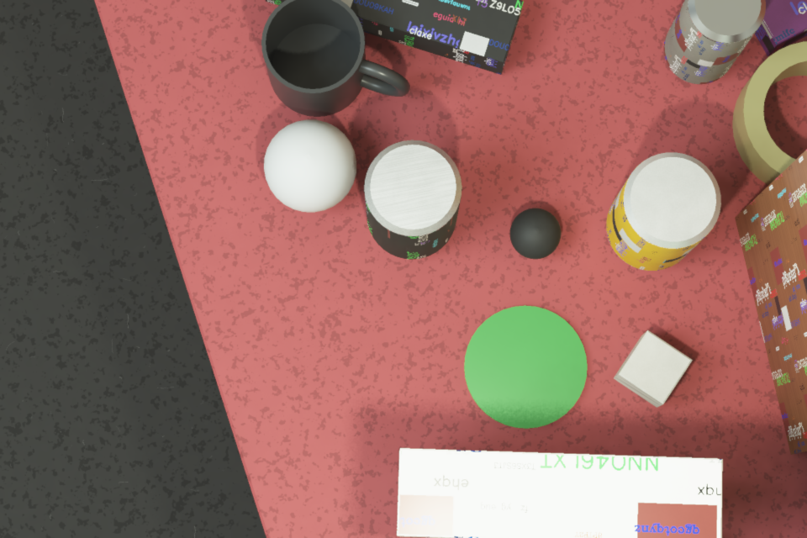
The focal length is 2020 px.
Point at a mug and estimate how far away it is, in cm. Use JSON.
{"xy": [322, 58], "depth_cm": 149.4}
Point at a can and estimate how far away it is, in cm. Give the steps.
Pixel: (412, 198)
Endpoints: (365, 200), (460, 200)
Span in pixels = 460 − 365 = 95 px
Actual span ≈ 6.4 cm
Distance = focal length × actual span / span in pixels = 2020 × 6.4 / 95 = 136.1 cm
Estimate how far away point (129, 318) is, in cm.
216.2
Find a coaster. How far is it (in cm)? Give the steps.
Pixel: (525, 366)
Endpoints: (482, 323), (569, 410)
Span in pixels = √((569 − 482)² + (410 − 323)²) = 123 px
Actual span ≈ 8.9 cm
Distance = focal length × actual span / span in pixels = 2020 × 8.9 / 123 = 146.2 cm
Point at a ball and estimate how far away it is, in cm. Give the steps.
Pixel: (310, 166)
Endpoints: (264, 166), (356, 166)
Span in pixels = 356 − 264 = 92 px
Actual span ≈ 6.5 cm
Distance = focal length × actual span / span in pixels = 2020 × 6.5 / 92 = 142.7 cm
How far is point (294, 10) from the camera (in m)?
1.447
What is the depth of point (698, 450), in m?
1.460
